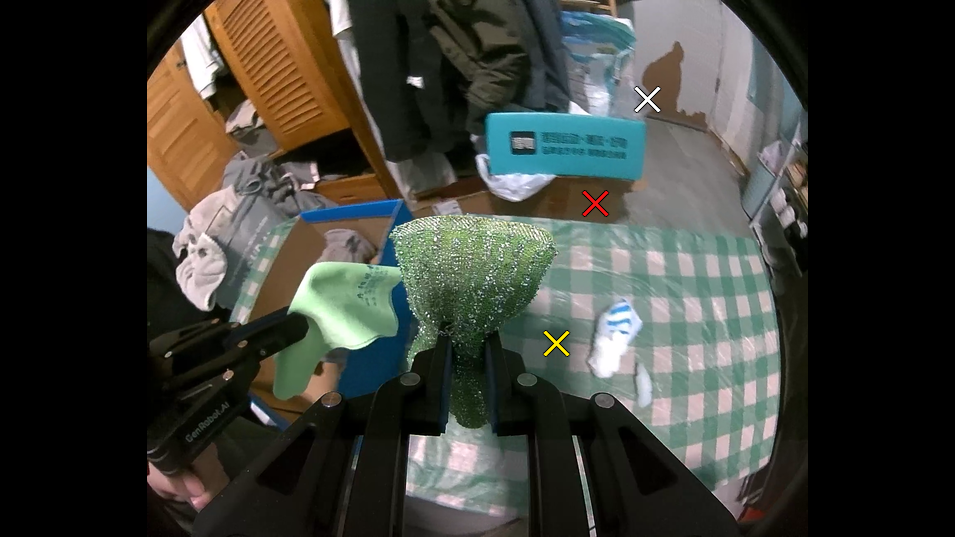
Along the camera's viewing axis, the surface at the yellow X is 0.290 m out.
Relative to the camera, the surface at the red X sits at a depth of 0.567 m.
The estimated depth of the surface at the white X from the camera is 0.384 m.
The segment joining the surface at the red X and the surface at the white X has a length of 0.308 m.
